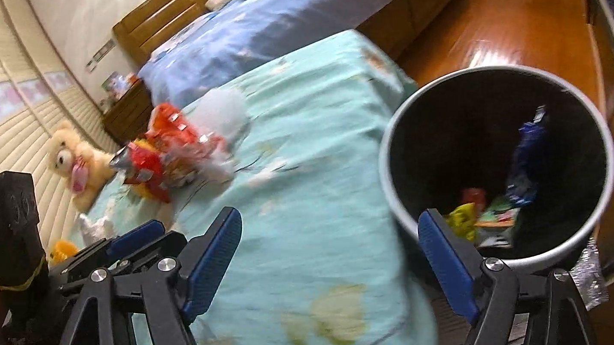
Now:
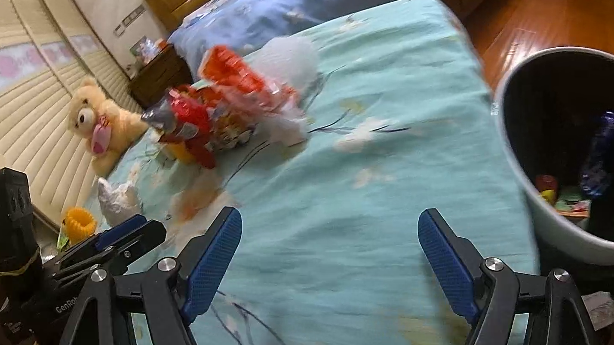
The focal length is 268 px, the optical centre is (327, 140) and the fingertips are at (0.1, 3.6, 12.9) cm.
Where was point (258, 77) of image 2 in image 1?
[192, 129]
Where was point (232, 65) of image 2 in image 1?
[172, 121]
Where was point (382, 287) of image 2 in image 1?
[270, 290]
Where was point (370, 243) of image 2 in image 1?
[265, 258]
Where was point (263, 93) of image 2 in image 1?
[196, 143]
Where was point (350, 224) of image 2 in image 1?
[253, 243]
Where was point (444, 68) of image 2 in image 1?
[341, 108]
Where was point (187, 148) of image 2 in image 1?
[146, 188]
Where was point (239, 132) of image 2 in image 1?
[185, 173]
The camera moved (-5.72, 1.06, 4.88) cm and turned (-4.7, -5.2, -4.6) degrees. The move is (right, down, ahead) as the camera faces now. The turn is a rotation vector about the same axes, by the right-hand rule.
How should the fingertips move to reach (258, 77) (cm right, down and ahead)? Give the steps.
Match in image 1: (192, 129)
Lens distortion: too large to triangulate
Depth by eye ≈ 21.9 cm
Right of the camera ≈ -5.8 cm
Down from the camera ≈ -5.4 cm
Offset = (right, down, depth) − fingertips = (-5.8, -5.4, 21.9) − (0.1, 3.6, 12.9) = (-5.9, -9.0, 9.0) cm
If I closed now, would that point be between the fingertips? no
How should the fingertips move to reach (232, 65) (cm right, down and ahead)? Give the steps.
Match in image 1: (172, 121)
Lens distortion: too large to triangulate
Depth by eye ≈ 21.8 cm
Right of the camera ≈ -8.3 cm
Down from the camera ≈ -6.5 cm
Offset = (right, down, depth) − fingertips = (-8.3, -6.5, 21.8) − (0.1, 3.6, 12.9) = (-8.4, -10.1, 8.9) cm
If I closed now, would that point be between the fingertips? no
